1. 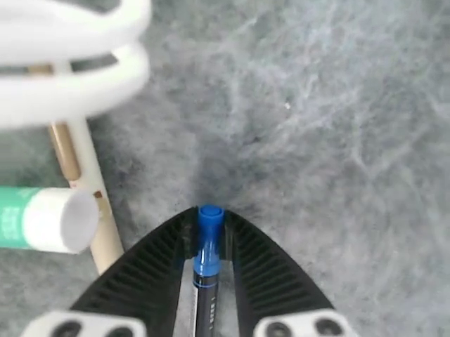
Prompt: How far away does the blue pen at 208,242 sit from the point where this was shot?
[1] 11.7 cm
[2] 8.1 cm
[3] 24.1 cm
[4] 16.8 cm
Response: 1

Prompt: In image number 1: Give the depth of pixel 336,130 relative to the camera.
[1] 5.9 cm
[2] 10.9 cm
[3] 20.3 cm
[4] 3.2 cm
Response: 2

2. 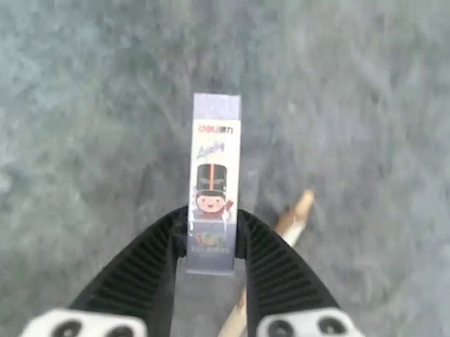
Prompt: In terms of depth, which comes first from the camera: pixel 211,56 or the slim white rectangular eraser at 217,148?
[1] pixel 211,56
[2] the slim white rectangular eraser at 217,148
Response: 2

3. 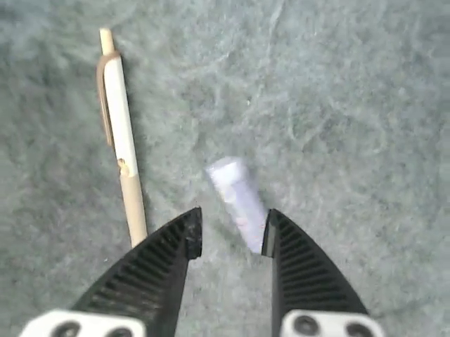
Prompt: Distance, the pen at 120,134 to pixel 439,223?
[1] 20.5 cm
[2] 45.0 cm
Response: 1

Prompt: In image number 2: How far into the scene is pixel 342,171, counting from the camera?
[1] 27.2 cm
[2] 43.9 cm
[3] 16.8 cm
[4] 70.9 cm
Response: 3

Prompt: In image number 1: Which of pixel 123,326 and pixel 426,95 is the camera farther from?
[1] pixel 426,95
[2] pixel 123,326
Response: 1

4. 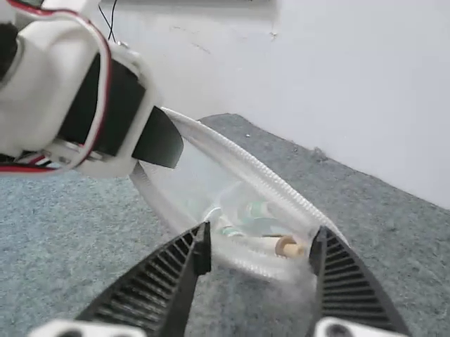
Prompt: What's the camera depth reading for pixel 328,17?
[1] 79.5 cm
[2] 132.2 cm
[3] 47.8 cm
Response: 3

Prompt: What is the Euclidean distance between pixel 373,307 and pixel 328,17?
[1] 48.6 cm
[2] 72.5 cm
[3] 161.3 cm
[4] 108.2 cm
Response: 1

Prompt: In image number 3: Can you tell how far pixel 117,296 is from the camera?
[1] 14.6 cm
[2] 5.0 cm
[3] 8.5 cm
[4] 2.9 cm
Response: 3

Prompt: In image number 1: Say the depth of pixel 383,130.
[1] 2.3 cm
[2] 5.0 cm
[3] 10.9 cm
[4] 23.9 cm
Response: 3

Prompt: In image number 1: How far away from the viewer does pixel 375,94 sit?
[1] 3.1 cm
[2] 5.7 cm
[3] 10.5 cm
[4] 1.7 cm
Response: 3

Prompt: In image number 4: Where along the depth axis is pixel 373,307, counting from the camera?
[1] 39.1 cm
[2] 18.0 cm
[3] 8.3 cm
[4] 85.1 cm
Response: 3

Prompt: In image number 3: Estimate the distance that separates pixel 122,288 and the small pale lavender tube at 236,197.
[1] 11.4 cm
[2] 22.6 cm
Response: 1

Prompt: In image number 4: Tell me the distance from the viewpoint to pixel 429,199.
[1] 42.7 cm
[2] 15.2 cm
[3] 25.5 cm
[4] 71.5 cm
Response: 1

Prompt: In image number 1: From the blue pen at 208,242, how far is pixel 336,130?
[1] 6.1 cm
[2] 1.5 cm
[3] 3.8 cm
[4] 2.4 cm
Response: 1

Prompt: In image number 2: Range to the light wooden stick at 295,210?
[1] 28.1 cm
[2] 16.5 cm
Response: 2

